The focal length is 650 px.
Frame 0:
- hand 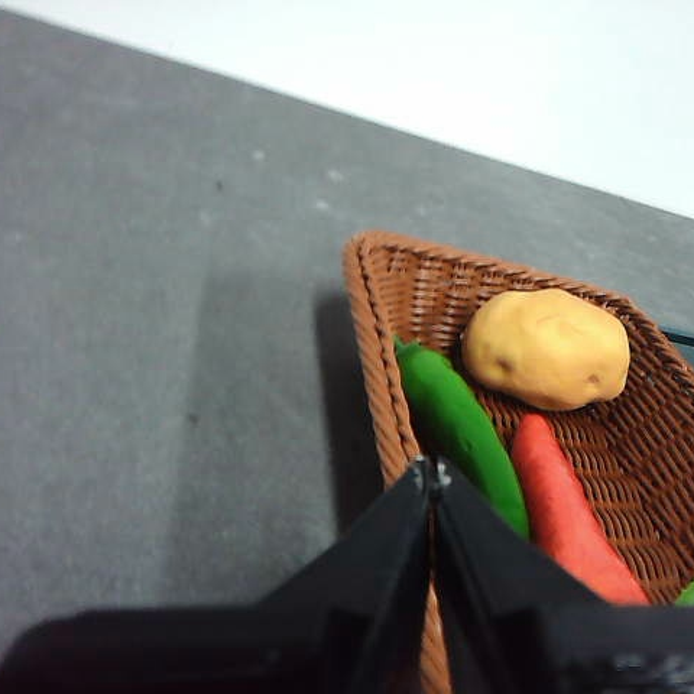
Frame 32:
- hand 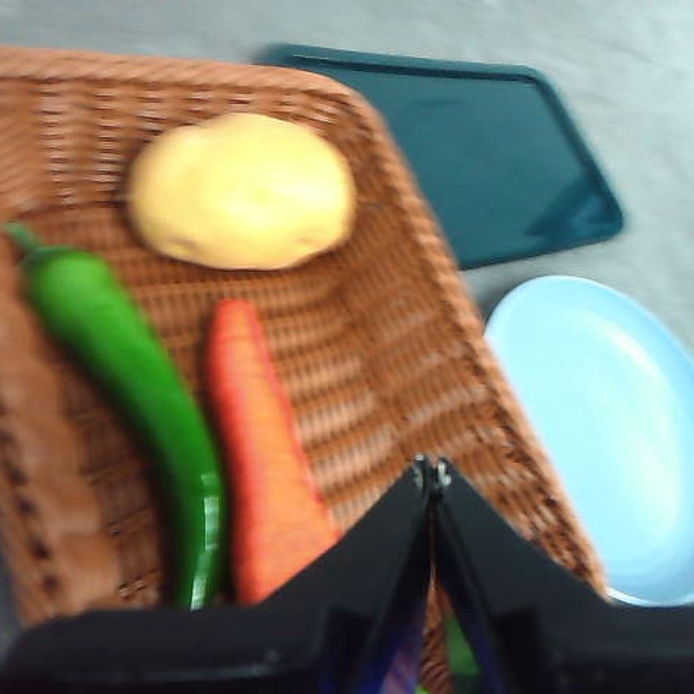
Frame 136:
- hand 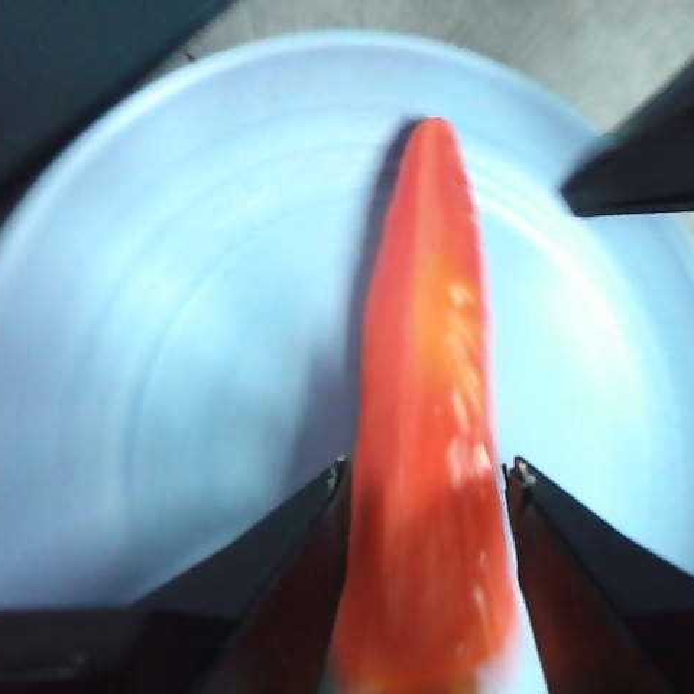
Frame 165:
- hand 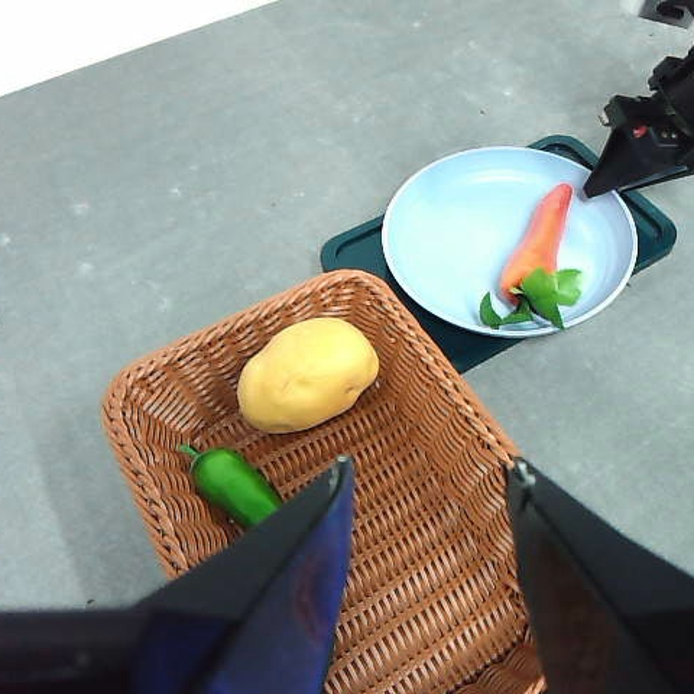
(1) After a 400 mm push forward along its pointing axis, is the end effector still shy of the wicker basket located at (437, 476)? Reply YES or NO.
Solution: NO
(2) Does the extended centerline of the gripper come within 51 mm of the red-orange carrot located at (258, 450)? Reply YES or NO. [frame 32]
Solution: NO
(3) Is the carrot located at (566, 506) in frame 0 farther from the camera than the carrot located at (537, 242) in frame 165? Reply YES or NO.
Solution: NO
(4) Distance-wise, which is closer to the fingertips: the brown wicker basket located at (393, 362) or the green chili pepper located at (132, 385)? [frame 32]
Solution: The green chili pepper
